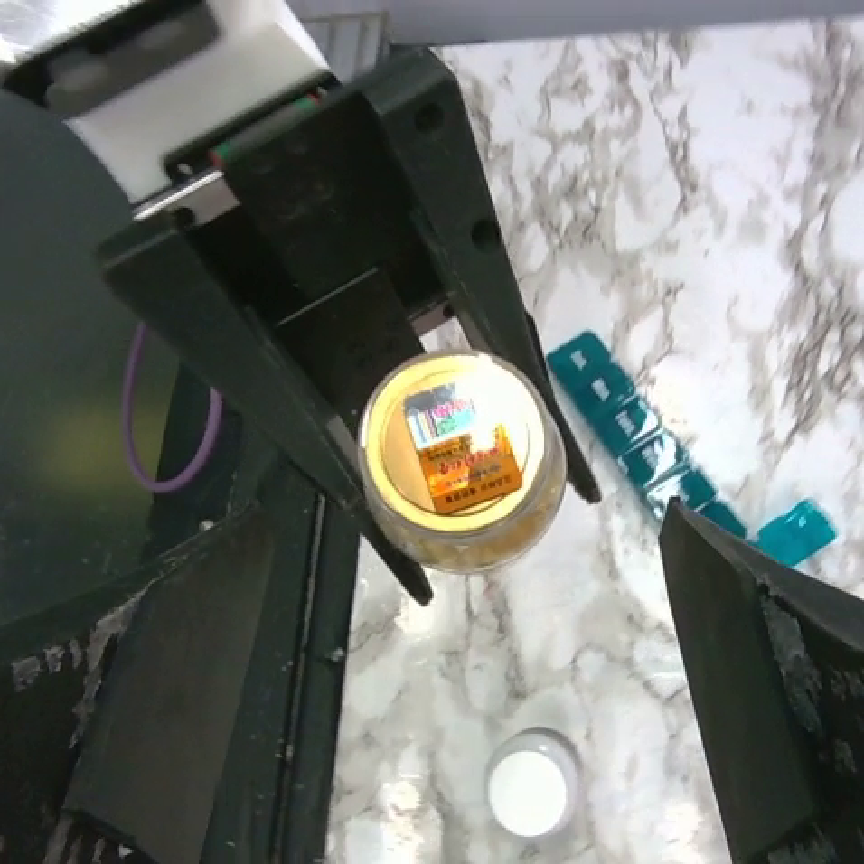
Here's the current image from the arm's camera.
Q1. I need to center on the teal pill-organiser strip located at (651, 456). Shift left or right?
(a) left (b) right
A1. (b) right

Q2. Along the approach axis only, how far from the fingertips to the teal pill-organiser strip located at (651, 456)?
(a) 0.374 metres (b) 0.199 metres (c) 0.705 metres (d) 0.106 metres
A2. (b) 0.199 metres

